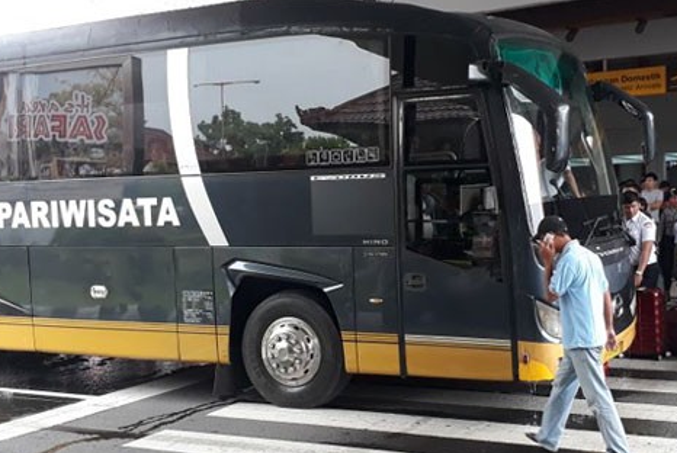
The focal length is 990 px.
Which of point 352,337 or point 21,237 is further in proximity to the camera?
point 21,237

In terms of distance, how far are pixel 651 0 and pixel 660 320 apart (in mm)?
8968

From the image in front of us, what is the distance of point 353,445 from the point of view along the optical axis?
26.0 ft

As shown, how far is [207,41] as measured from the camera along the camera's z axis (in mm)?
9506

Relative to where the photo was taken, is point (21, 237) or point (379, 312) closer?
point (379, 312)

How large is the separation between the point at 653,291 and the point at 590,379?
443cm

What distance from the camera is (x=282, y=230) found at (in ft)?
29.9

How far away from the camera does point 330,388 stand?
9.12 meters

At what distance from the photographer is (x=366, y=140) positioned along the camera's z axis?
343 inches

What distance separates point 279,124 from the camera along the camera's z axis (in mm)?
9134

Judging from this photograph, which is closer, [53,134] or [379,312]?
[379,312]

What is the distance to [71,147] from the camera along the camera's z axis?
10310mm

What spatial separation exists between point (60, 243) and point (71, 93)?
153cm

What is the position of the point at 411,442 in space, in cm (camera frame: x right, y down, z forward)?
(60, 177, 796)

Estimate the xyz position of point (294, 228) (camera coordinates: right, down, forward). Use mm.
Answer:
(-401, 24, 9059)

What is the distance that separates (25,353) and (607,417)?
9015 mm

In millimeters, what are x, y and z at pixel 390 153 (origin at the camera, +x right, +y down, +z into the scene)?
(450, -632, 8609)

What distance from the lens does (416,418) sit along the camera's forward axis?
8734mm

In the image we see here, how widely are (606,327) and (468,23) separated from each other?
112 inches

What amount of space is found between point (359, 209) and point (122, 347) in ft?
9.94

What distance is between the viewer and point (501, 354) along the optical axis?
8.19 m
